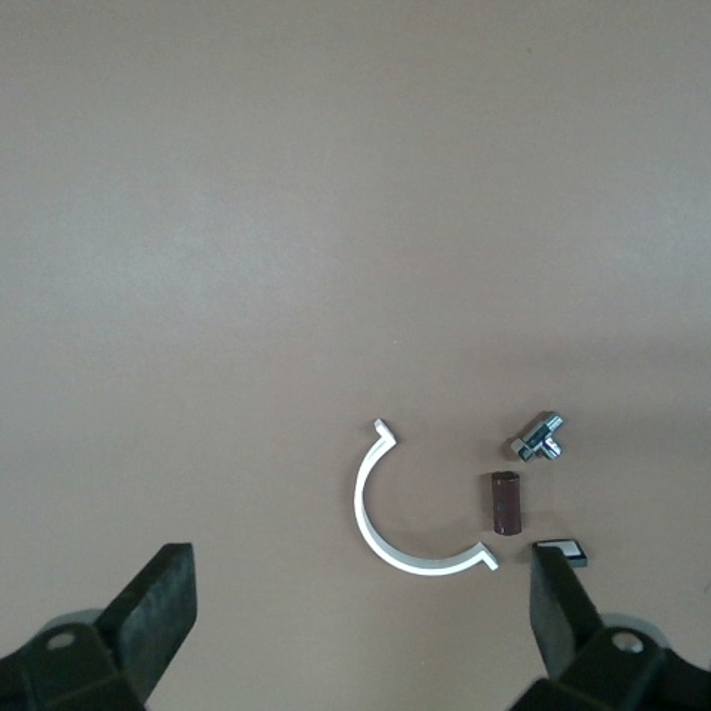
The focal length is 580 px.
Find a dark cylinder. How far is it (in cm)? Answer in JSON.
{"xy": [507, 519], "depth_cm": 59.8}
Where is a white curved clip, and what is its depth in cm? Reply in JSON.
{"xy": [421, 566], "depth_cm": 61.0}
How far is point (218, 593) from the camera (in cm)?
62.4
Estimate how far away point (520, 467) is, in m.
0.614
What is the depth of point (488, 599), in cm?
63.0
